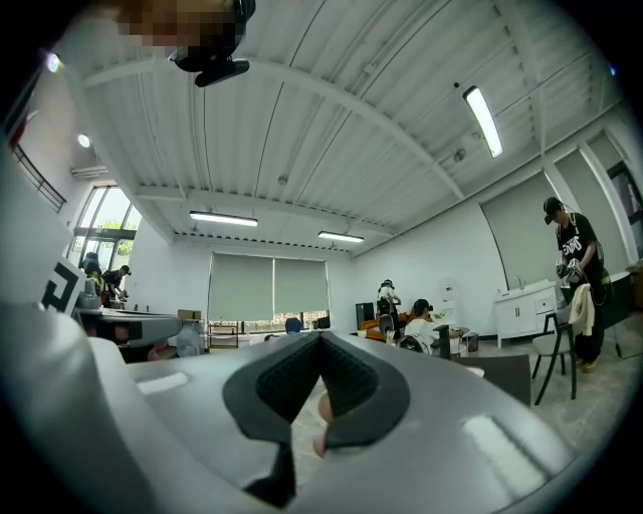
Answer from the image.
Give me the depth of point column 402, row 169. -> It's roughly 194.0 centimeters from the lens.
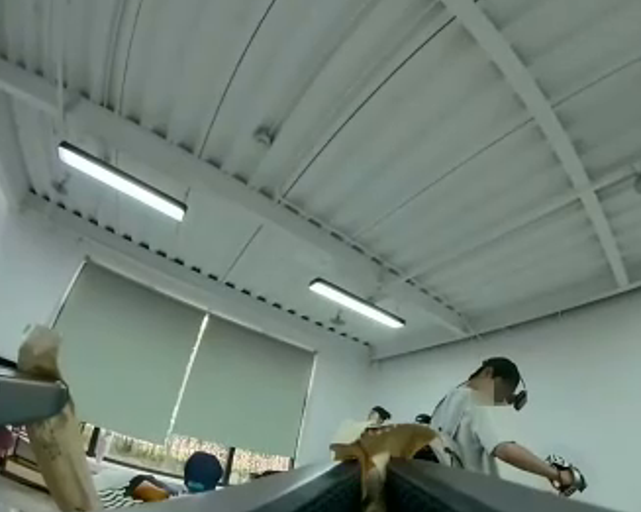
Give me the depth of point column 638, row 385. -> It's roughly 150.0 centimeters from the lens.
